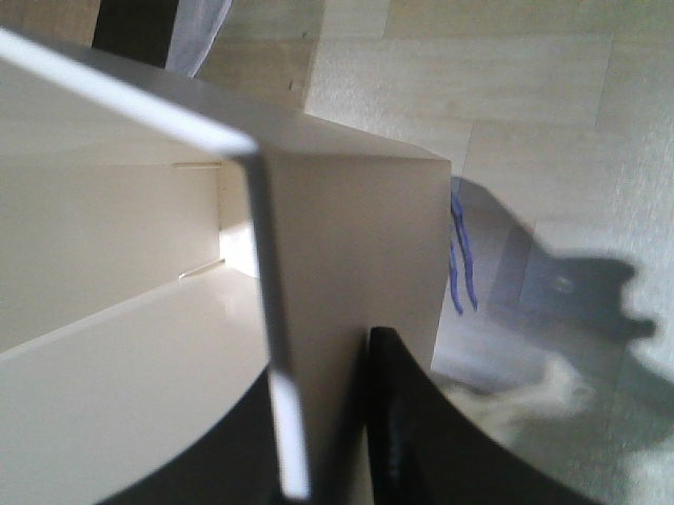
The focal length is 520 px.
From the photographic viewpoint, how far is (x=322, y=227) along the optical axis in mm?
87

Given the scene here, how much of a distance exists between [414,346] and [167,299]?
22.17 inches

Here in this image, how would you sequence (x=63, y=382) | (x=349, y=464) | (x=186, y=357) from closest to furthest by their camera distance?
(x=349, y=464)
(x=63, y=382)
(x=186, y=357)

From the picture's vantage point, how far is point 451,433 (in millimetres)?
75

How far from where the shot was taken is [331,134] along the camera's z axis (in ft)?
0.374

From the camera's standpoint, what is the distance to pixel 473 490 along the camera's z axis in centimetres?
6.1

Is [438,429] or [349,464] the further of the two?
[349,464]

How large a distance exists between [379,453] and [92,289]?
0.574 m

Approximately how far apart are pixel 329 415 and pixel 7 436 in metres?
0.283

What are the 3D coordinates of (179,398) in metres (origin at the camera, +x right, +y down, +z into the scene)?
(-0.108, 0.111, 0.354)

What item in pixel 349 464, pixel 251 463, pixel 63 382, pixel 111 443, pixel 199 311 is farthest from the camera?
pixel 199 311

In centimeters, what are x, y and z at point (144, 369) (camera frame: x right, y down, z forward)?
(-15.7, 10.9, 42.4)

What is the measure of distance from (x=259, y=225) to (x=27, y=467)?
27.6 cm

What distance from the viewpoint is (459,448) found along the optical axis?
0.234 feet

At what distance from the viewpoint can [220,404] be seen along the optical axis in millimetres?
354

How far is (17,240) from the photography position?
42.2cm

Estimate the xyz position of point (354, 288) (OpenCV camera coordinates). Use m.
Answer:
(0.003, 0.011, 0.109)

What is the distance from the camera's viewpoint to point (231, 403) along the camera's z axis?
35.7 centimetres

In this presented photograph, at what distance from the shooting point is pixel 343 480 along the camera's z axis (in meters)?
0.099

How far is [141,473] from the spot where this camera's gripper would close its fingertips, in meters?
0.205

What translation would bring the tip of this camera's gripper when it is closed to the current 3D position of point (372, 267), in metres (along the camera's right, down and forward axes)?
(0.008, -0.022, 0.006)

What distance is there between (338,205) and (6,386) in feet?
1.130

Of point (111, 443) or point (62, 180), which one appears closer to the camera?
point (111, 443)

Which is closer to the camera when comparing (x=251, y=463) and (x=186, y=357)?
(x=251, y=463)

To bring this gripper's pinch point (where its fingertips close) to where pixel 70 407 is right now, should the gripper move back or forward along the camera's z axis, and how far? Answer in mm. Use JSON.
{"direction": "forward", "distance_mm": 204}

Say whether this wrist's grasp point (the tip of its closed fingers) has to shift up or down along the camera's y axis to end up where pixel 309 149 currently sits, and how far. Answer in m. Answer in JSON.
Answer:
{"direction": "up", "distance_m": 0.043}

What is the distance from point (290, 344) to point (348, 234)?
0.029m
